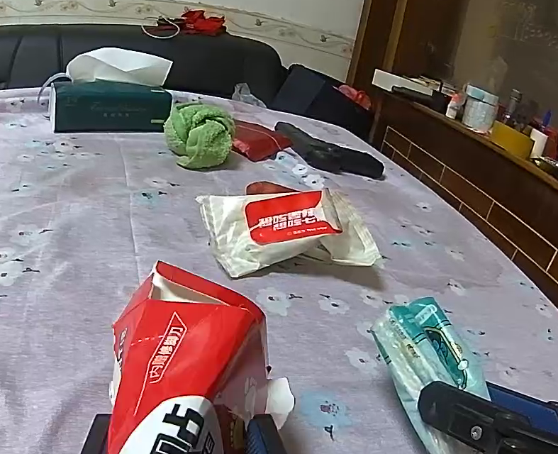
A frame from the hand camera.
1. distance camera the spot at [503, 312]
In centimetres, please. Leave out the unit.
34.7
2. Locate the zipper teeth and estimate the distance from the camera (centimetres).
Can't see any zipper teeth.
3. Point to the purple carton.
Not in this picture.
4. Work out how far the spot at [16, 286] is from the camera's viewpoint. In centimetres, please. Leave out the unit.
20.4
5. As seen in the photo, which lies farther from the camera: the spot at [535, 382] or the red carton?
spot at [535, 382]
